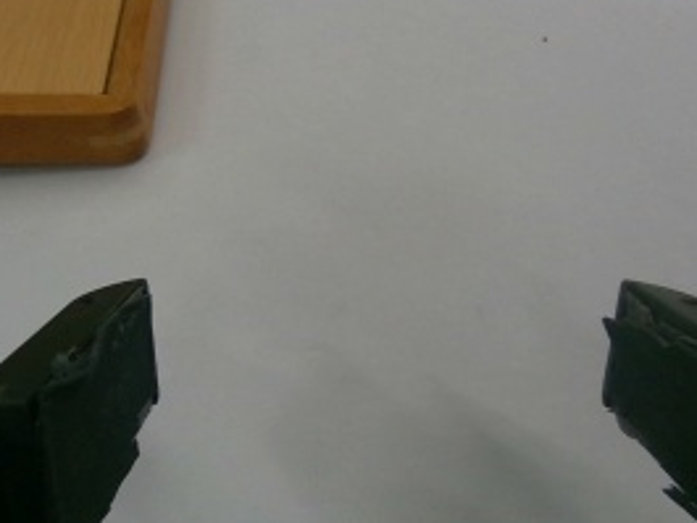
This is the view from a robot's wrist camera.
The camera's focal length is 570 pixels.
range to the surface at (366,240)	6.3 inches
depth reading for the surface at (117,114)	6.3 inches
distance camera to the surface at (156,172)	6.8 inches
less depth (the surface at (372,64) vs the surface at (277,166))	the surface at (277,166)
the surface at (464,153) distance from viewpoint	7.0 inches
